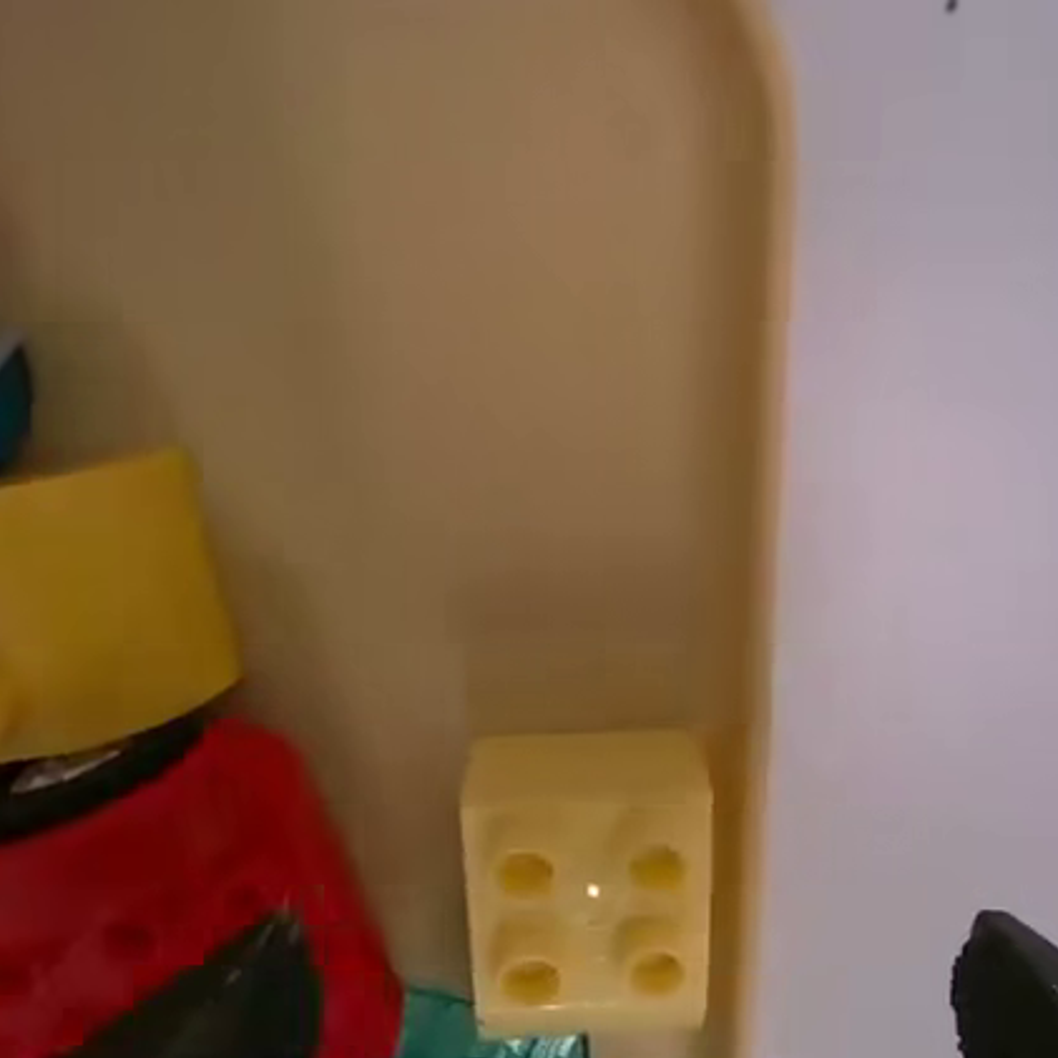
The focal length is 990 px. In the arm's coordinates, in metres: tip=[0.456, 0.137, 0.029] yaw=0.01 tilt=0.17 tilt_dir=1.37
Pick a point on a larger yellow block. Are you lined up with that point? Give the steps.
Larger yellow block: at (1, 619)
Going straight down, the gripper lands at: (621, 810)
Offset right in the picture ≈ -0.069 m
Offset up in the picture ≈ 0.029 m
Picture right, in the arm's axes = (cos(yaw), sin(yaw)) = (cos(0.01), sin(0.01)) = (1.000, 0.010)
Picture up, in the arm's axes = (-sin(yaw), cos(yaw)) = (-0.010, 1.000)
Move = offset right × picture right + offset up × picture up = -0.069 × (1.000, 0.010) + 0.029 × (-0.010, 1.000) = (-0.069, 0.028) m
Target = tip + move = (0.456, 0.137) + (-0.069, 0.028) = (0.387, 0.165) m
Length of the move = √((-0.069)² + 0.028²) = 0.074 m
Lined up (within 0.02 m)? 0.074 ≥ 0.02, so no
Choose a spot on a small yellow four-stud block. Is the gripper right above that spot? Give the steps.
Small yellow four-stud block: at (586, 883)
Going straight down, the gripper lands at: (621, 810)
Offset right in the picture ≈ -0.005 m
Offset up in the picture ≈ -0.011 m
Picture right, in the arm's axes = (cos(yaw), sin(yaw)) = (cos(0.01), sin(0.01)) = (1.000, 0.010)
Picture up, in the arm's axes = (-sin(yaw), cos(yaw)) = (-0.010, 1.000)
Move = offset right × picture right + offset up × picture up = -0.005 × (1.000, 0.010) + (-0.011) × (-0.010, 1.000) = (-0.005, -0.011) m
Target = tip + move = (0.456, 0.137) + (-0.005, -0.011) = (0.451, 0.126) m
Length of the move = √((-0.005)² + (-0.011)²) = 0.012 m
Lined up (within 0.02 m)? 0.012 < 0.02, so yes
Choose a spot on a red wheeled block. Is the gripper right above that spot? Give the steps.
Red wheeled block: at (81, 956)
Going straight down, the gripper lands at: (621, 810)
Offset right in the picture ≈ -0.064 m
Offset up in the picture ≈ -0.011 m
Picture right, in the arm's axes = (cos(yaw), sin(yaw)) = (cos(0.01), sin(0.01)) = (1.000, 0.010)
Picture up, in the arm's axes = (-sin(yaw), cos(yaw)) = (-0.010, 1.000)
Move = offset right × picture right + offset up × picture up = -0.064 × (1.000, 0.010) + (-0.011) × (-0.010, 1.000) = (-0.064, -0.012) m
Target = tip + move = (0.456, 0.137) + (-0.064, -0.012) = (0.392, 0.125) m
Length of the move = √((-0.064)² + (-0.012)²) = 0.065 m
Lined up (within 0.02 m)? 0.065 ≥ 0.02, so no
